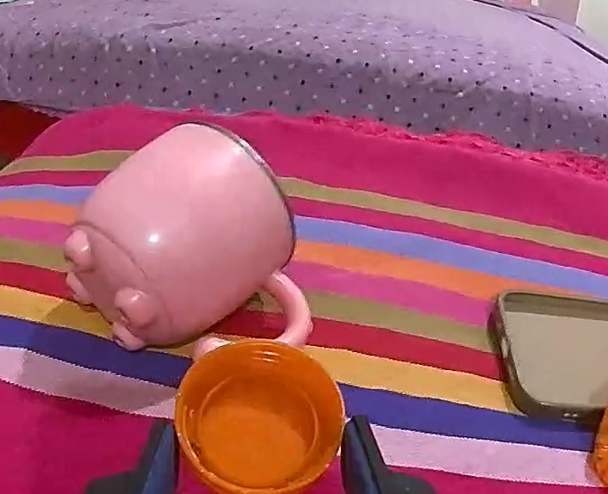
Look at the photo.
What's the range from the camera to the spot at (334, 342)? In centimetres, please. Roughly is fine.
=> Maybe 22cm.
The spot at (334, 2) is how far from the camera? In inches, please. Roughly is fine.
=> About 52in from the camera.
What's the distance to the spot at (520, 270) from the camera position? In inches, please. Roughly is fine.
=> Close to 11in.
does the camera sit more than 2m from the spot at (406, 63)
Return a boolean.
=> False
